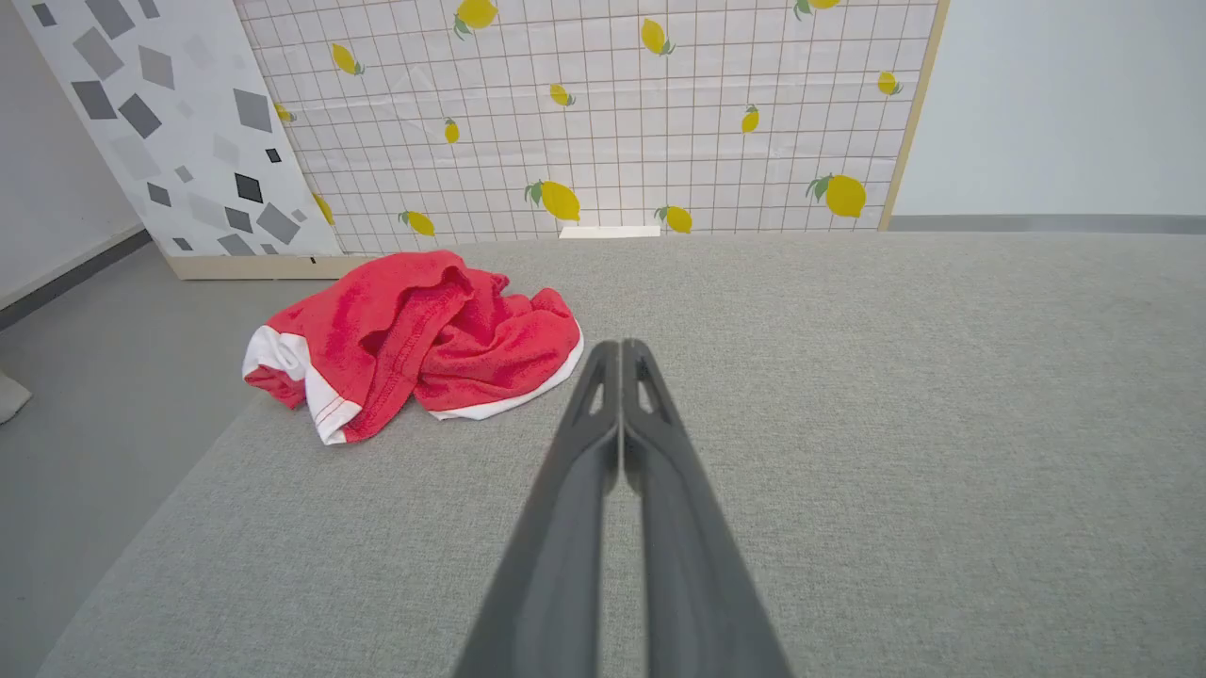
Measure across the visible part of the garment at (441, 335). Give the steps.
Physical size ≈ 23.5 cm
Opposite edges: (242, 370), (570, 313)
Apparent size = √((570 - 242)² + (370 - 313)²) = 333 px
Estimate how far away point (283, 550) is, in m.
0.244
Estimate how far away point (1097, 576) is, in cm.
19.2
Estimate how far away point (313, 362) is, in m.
0.298
